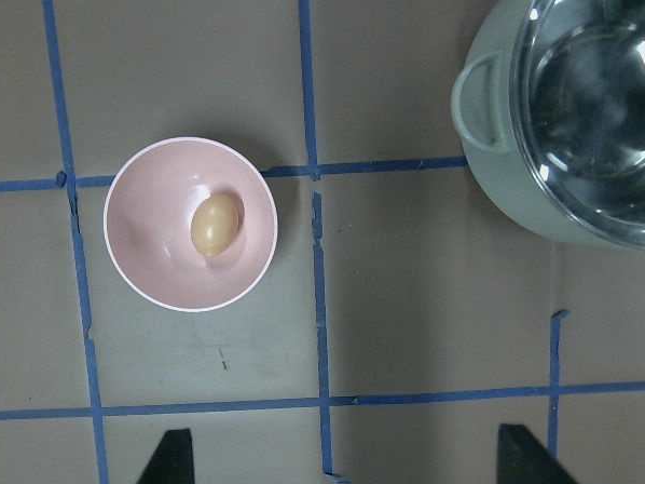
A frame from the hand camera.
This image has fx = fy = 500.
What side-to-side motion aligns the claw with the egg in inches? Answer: left 3.6
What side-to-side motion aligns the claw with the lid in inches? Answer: right 8.8
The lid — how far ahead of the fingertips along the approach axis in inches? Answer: 11.6
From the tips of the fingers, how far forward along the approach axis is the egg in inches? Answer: 12.0
